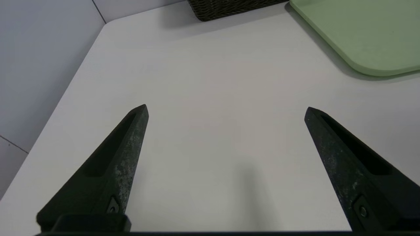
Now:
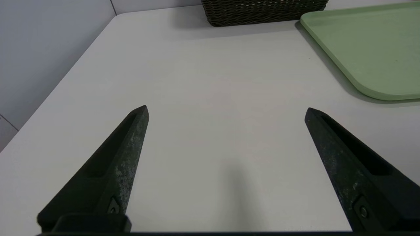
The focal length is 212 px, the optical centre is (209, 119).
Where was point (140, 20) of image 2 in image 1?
[129, 25]
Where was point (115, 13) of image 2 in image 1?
[104, 22]
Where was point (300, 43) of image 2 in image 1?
[291, 27]
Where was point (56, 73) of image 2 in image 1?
[56, 92]
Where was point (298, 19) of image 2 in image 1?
[287, 0]
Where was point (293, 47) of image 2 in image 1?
[285, 32]
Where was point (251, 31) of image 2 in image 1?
[241, 21]
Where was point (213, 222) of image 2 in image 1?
[225, 222]
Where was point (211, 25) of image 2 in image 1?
[200, 20]
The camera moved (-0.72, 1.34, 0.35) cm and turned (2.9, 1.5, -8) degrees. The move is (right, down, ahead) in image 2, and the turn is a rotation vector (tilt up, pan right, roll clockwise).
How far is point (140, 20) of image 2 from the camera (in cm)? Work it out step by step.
In image 1: (129, 25)
Lens distortion: small
With the camera's turn undone = (129, 25) rotated by (-2.9, -1.5, 8) degrees = (137, 26)
Shift in y = 26 - 20 = 6 px, too small to triangulate
Depth ≈ 52.3 cm
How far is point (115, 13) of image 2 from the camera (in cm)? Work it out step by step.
In image 1: (104, 22)
Lens distortion: small
With the camera's turn undone = (104, 22) rotated by (-2.9, -1.5, 8) degrees = (113, 20)
Shift in y = 20 - 13 = 7 px, too small to triangulate
Depth ≈ 57.4 cm
